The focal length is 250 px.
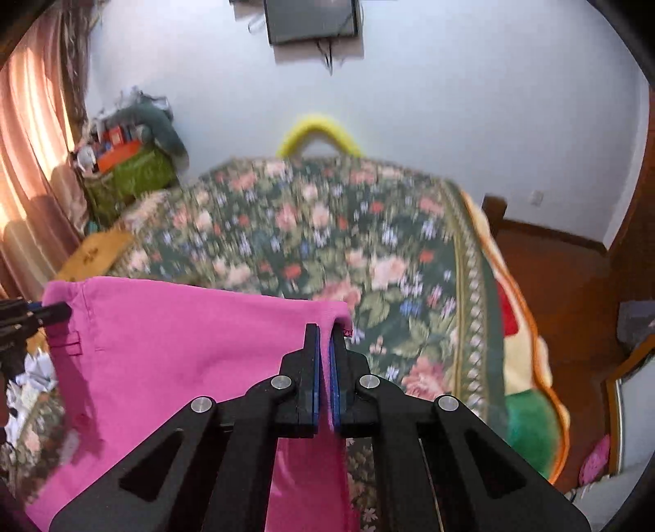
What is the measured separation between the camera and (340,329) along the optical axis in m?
0.12

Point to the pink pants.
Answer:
[184,348]

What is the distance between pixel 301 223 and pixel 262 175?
0.589 feet

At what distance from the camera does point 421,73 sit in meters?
0.80

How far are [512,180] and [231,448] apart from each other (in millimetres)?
1541

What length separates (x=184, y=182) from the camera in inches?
60.14

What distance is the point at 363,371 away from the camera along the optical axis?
0.09 metres

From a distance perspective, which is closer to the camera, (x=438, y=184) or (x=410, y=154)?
(x=438, y=184)

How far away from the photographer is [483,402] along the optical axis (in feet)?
0.60

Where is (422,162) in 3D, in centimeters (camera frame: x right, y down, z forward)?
(51.6, -55.2, 112.7)

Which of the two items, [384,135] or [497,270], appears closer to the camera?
[497,270]

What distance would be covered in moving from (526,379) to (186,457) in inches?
12.02

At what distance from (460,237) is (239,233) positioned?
395 mm

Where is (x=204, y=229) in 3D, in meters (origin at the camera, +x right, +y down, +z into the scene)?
(-0.250, -0.089, 0.498)

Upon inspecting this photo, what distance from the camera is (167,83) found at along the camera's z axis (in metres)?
1.00

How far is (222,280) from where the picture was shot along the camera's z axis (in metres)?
0.44

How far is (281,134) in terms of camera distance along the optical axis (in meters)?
1.18

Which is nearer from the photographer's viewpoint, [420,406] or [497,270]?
[420,406]
